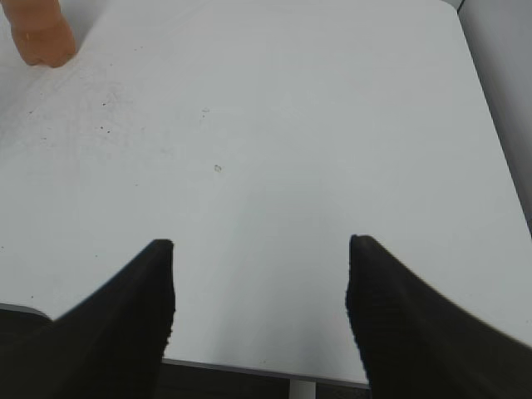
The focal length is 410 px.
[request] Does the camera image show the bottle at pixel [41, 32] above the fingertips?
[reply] Yes.
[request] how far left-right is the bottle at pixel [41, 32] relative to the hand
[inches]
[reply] The lateral move that lines the hand up with the bottle at pixel [41, 32] is 9.1 in to the left.
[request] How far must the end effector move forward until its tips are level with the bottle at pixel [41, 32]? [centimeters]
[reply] For the fingertips to be even with the bottle at pixel [41, 32], the arm must advance 37.6 cm.
